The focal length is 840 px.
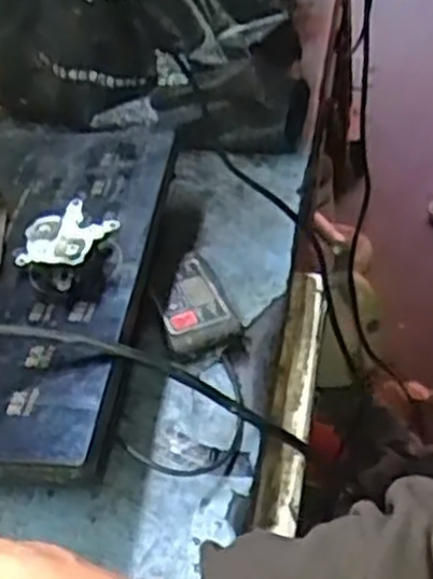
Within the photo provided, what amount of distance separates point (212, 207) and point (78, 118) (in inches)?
7.32

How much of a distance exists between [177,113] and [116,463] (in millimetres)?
328

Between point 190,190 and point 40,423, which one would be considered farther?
point 190,190

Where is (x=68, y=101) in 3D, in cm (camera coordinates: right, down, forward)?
(-13.0, -16.4, 73.3)

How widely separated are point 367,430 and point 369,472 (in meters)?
0.079

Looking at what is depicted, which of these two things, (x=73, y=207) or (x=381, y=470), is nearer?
(x=73, y=207)

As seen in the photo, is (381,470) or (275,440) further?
(381,470)

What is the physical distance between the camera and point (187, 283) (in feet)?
1.824

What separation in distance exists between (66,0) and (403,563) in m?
0.497

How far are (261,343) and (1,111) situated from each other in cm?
39.3

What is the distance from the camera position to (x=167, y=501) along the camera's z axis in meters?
0.453

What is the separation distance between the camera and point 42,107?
751 millimetres

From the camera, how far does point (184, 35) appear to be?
2.191 feet

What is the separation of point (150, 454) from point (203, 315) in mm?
94

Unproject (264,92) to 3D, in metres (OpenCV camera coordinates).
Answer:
(0.036, -0.149, 0.646)

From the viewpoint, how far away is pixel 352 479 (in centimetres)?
137.3

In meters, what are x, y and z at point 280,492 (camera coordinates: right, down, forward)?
(0.036, 0.116, 0.487)

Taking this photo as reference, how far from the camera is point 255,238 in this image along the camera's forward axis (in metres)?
0.609

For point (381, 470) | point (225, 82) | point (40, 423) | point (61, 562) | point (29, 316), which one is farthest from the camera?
point (381, 470)

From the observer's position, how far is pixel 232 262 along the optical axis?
0.589 meters

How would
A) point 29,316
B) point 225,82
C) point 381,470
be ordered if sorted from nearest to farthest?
point 29,316 < point 225,82 < point 381,470

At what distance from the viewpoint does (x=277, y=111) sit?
651mm

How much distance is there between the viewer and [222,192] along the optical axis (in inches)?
25.63
